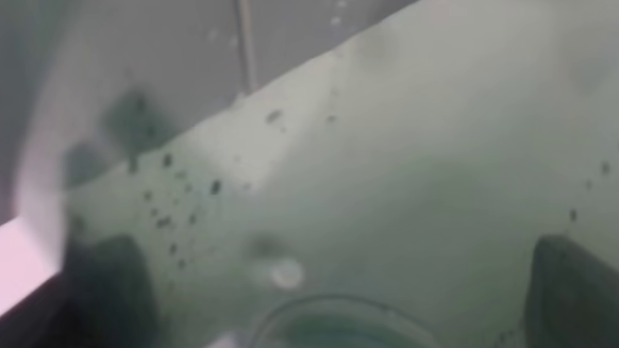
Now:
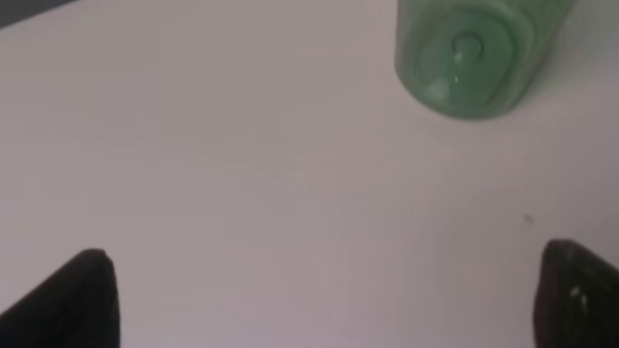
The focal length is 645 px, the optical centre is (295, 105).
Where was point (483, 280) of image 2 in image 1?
out of view
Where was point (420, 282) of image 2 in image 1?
out of view
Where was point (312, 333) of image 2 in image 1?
out of view
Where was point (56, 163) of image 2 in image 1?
out of view
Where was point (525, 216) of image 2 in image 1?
out of view
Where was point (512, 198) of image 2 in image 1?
out of view
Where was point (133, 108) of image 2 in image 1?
out of view
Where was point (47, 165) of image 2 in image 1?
out of view
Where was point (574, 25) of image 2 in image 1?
[505, 323]
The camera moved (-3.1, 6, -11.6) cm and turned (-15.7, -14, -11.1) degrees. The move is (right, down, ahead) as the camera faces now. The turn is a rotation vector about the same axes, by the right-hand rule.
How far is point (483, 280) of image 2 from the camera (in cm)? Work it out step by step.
Same point in image 1: out of view, so can't triangulate
Depth by eye ≈ 24.0 cm
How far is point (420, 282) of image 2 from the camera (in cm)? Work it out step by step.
Same point in image 1: out of view, so can't triangulate
Depth by eye ≈ 24.1 cm
